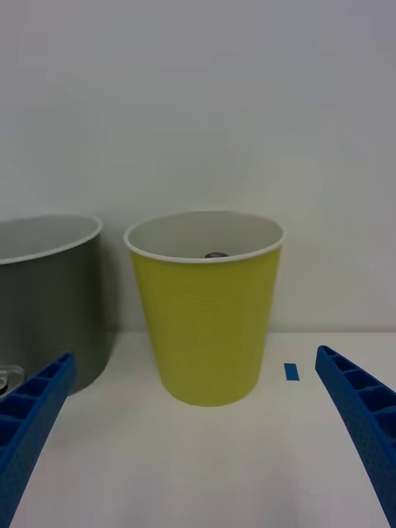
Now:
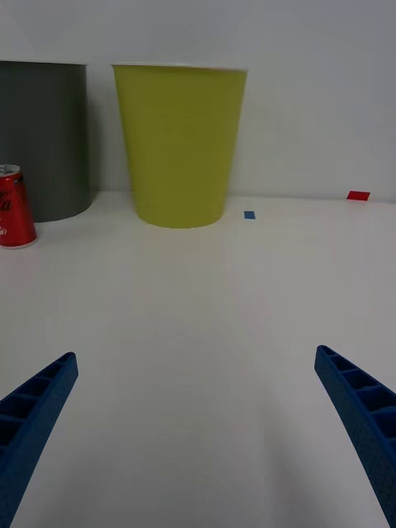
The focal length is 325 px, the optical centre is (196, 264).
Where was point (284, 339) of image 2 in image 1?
out of view
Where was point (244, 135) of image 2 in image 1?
[280, 273]
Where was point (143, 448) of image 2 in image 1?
out of view
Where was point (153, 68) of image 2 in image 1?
[176, 265]
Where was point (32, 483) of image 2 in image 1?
out of view
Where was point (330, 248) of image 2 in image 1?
out of view
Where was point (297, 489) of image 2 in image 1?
out of view
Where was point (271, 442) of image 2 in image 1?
out of view
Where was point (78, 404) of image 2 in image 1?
out of view
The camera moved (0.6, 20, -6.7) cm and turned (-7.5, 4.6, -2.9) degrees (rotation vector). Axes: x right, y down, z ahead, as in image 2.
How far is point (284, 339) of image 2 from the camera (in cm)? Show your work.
Same point in image 1: out of view, so can't triangulate
Depth: about 32.0 cm
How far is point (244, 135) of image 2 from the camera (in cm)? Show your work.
Same point in image 1: (280, 273)
Lens distortion: small
With the camera's turn undone = (280, 273) rotated by (7.5, -4.6, 2.9) degrees = (253, 234)
Parallax in y = 234 - 135 = 99 px
Pixels from centre = 234 - 264 = -30 px
Depth = (focal length * move down - pixels from centre * move ahead) / parallax = (325 * 20 - (-30) * (-6.7)) / 99 = (6500 - 201) / 99 = 6299 / 99 = 63.6 cm
